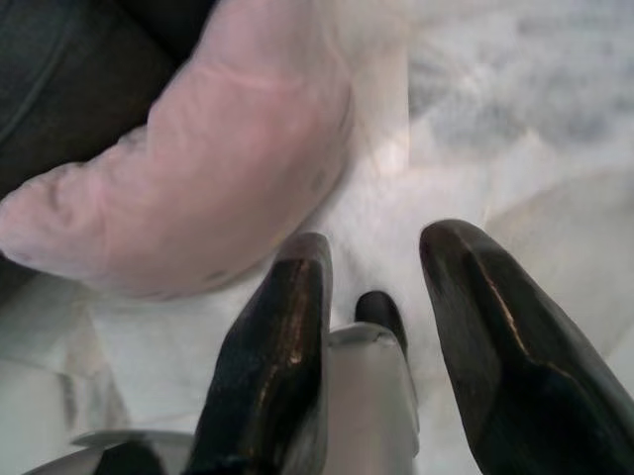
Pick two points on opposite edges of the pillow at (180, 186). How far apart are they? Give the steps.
True span ≈ 37.2 cm
Edges: (78, 279), (330, 50)
Span in the image = sqrt((330 - 78)^2 + (279 - 50)^2) = 341 px
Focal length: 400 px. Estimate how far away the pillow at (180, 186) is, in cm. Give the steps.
Depth = focal length * true span / span in the image = 400 * 37.2 / 341 = 43.6 cm
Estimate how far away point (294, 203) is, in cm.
52.4
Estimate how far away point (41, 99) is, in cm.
34.5
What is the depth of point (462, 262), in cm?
7.6
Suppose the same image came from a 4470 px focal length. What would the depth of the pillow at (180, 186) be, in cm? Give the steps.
Depth = focal length * true span / span in the image = 4470 * 37.2 / 341 = 487.6 cm
